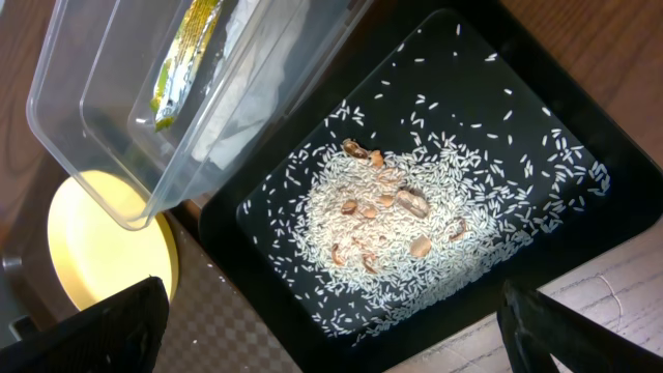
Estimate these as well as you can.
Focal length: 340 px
Could you estimate how far the surface at x=278, y=208 is from the camera? Round it. 12 inches
I need to know if the surface at x=421, y=250 is closer than 14 inches to the camera. Write 1 for yes and 0 for no. 1
Report the point-to-point distance between the surface at x=371, y=331 and the surface at x=153, y=60. Round it. 12 inches
Is the surface at x=131, y=134 at a shallower depth than the surface at x=563, y=101? Write 1 for yes and 0 for no. 0
